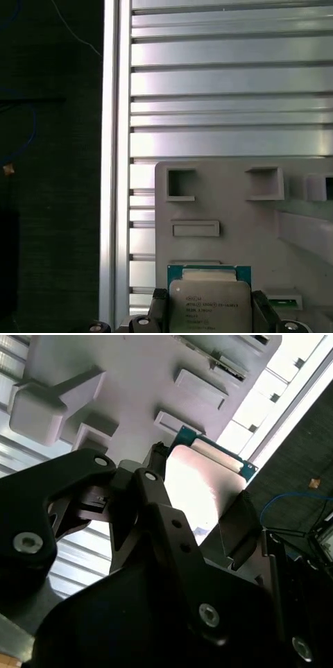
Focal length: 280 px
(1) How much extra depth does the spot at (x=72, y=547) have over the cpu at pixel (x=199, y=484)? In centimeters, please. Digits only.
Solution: 28.0
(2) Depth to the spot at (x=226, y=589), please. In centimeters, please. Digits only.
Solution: 8.1
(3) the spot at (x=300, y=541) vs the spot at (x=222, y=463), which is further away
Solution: spot at (x=300, y=541)
